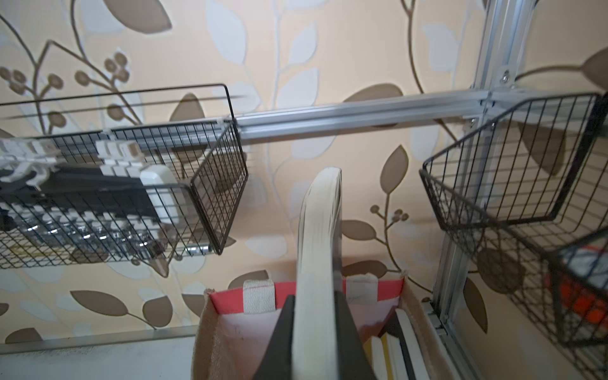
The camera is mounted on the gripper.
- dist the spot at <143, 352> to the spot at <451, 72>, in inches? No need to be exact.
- Roughly 31in in a straight line.
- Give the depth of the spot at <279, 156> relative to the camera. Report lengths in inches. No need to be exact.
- I'd say 14in.
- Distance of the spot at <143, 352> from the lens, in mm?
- 471mm or so.
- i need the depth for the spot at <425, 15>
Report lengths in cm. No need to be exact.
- Its depth is about 28cm.
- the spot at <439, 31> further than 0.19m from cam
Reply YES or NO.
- YES
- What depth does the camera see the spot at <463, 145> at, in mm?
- The spot at <463, 145> sits about 340mm away.
